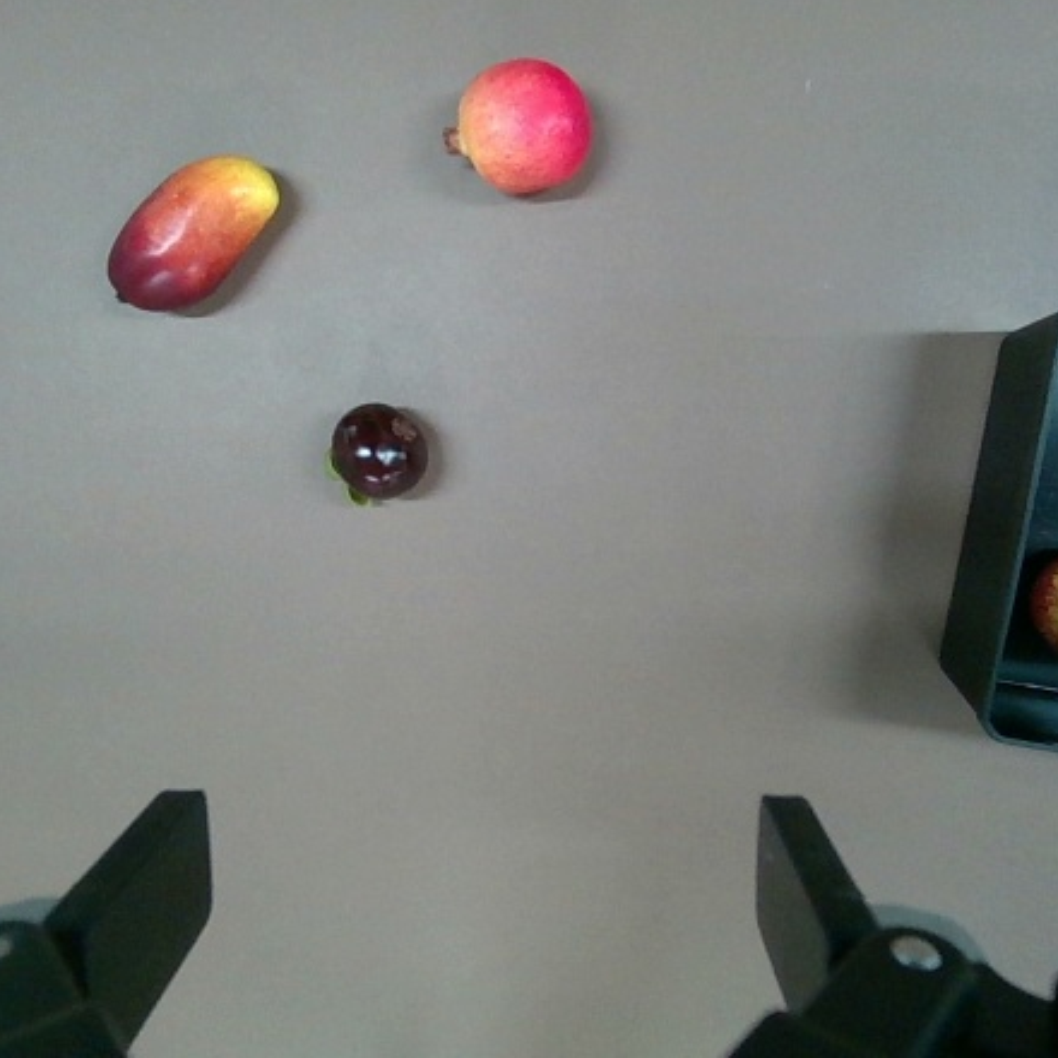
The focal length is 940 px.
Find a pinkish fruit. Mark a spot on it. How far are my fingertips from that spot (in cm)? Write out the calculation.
Where the fingertips would meet: pixel (483, 843), depth ~ 16.4 cm
Pinkish fruit: pixel (525, 126), depth ~ 52.6 cm
Forward = object depth - fingertip depth = 52.6 - 16.4 = 36.2 cm
Right of the fingertips ~ 0.1 cm
Down from the fingertips ~ -26.9 cm
Straight-line distance = sqrt(forward**2 + right**2 + down**2) = sqrt(36.2**2 + 0.1**2 + (-26.9)**2) = 45.1 cm
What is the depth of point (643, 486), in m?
0.608
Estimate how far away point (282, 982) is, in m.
0.662
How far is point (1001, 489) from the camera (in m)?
0.535
